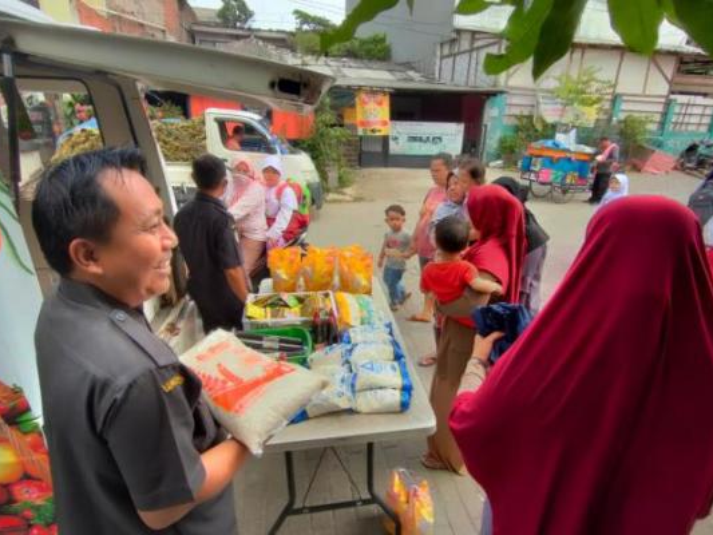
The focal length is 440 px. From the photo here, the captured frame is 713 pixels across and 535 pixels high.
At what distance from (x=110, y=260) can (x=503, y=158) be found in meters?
16.3

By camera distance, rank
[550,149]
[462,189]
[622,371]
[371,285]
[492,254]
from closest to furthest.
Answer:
[622,371]
[492,254]
[371,285]
[462,189]
[550,149]

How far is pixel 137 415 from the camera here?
0.86m

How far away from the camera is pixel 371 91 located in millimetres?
12080

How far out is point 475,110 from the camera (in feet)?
53.0

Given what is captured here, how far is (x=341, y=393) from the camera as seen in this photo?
179 cm

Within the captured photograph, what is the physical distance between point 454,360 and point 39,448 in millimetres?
1943

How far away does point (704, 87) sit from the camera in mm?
17487

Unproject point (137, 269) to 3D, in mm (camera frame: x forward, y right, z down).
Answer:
(957, -475, 4)

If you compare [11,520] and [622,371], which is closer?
[622,371]

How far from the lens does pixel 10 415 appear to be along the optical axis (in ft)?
4.12

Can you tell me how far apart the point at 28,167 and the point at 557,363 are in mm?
4898

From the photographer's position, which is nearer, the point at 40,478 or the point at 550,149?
the point at 40,478

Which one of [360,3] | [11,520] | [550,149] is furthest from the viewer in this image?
[550,149]

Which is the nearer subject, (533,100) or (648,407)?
(648,407)

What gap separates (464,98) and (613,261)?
1668 centimetres

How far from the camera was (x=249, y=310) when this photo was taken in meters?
2.41

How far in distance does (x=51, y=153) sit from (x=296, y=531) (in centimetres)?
438

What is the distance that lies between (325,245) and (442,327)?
15.3ft

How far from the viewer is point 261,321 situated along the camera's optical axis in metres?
2.32

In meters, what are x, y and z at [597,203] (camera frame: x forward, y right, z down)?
(10.23, 5.74, -1.51)

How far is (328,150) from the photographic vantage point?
1103cm

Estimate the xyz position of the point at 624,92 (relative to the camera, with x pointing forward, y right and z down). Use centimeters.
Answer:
(1644, 1026, -669)
